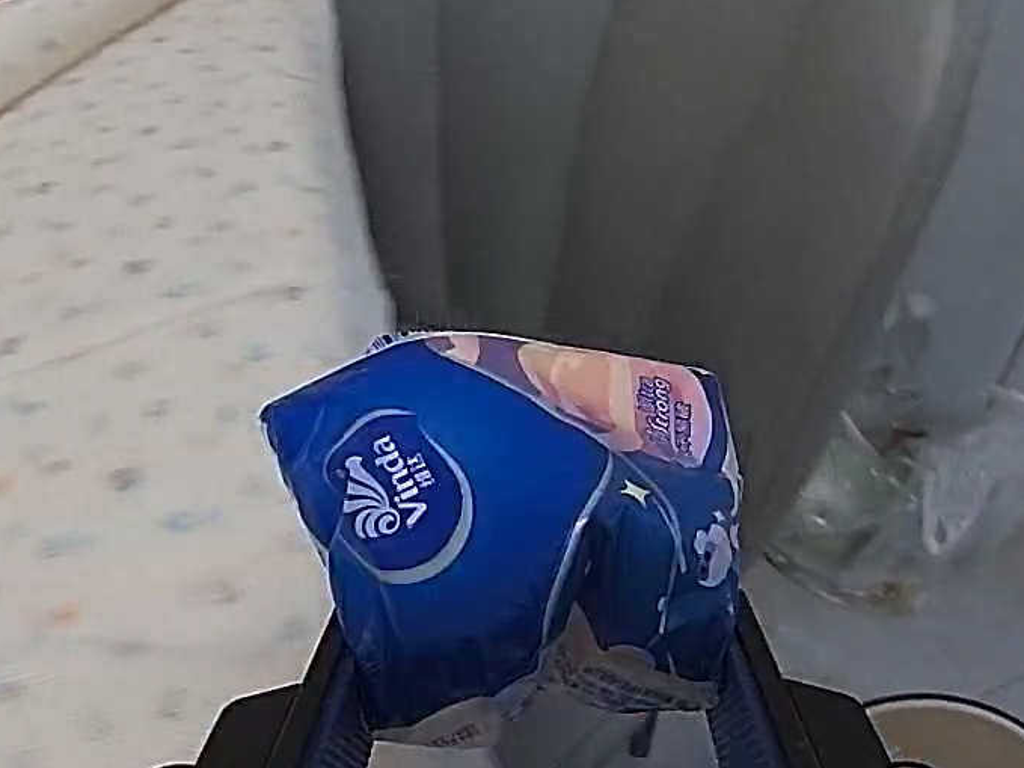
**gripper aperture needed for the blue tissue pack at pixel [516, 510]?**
2.1 inches.

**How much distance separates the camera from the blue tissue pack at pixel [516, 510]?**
4.0 inches.

